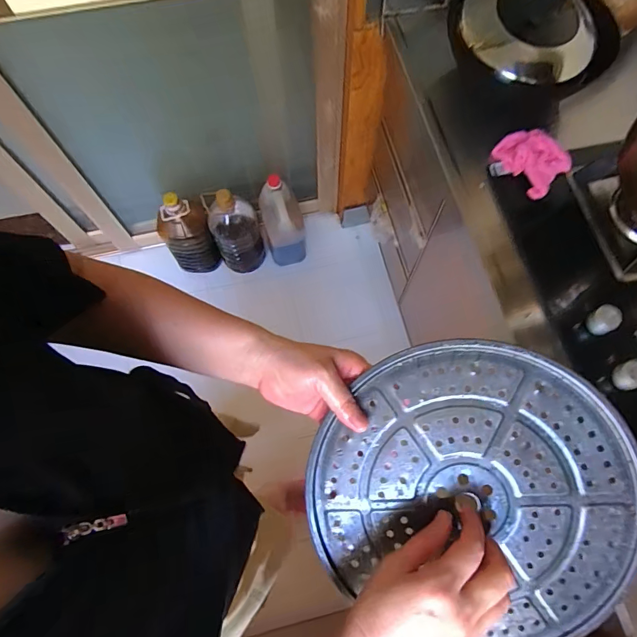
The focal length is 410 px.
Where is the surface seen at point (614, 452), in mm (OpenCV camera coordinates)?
(237, 107, 315)

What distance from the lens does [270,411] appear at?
1.21 m

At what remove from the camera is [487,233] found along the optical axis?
1.02 m

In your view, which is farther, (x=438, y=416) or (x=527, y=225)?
(x=527, y=225)

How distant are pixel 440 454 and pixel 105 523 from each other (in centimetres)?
25.4

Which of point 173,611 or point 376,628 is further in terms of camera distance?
point 173,611

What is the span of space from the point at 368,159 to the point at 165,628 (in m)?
1.30

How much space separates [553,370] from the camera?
1.071ft

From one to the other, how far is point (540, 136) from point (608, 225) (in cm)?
20.1

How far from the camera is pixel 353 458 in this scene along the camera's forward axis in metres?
0.36

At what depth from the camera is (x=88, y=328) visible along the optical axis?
0.39 metres

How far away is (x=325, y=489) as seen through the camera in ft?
1.21

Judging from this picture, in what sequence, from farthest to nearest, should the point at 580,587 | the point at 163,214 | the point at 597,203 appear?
1. the point at 163,214
2. the point at 597,203
3. the point at 580,587

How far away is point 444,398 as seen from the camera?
34.6cm

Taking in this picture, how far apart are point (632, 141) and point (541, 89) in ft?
0.68

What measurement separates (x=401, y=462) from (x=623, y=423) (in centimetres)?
18.3

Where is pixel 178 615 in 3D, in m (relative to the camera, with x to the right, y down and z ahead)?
(-0.128, 0.271, 0.362)

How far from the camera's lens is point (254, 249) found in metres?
1.46

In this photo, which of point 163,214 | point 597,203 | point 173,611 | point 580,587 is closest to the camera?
point 580,587

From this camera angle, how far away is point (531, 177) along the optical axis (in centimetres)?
73.4

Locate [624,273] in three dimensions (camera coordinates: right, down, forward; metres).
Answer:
(0.517, -0.075, 0.682)

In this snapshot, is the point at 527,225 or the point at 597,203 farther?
the point at 527,225

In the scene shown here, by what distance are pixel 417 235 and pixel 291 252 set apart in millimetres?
634
